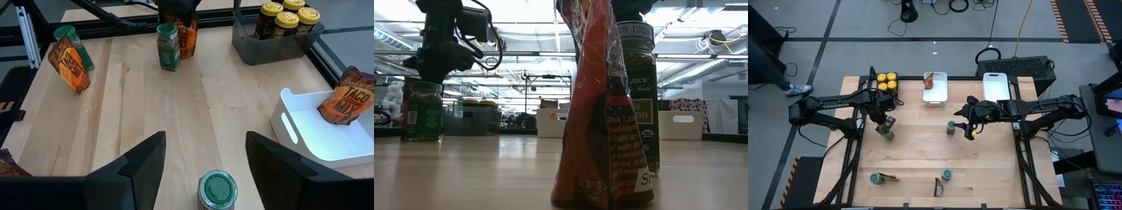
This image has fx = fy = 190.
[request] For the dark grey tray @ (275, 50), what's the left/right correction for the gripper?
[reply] Right by 19.9 cm.
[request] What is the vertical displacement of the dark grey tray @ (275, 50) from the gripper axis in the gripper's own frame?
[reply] Up by 2.2 cm.
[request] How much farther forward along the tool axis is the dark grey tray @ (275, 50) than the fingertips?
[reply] 38.0 cm.
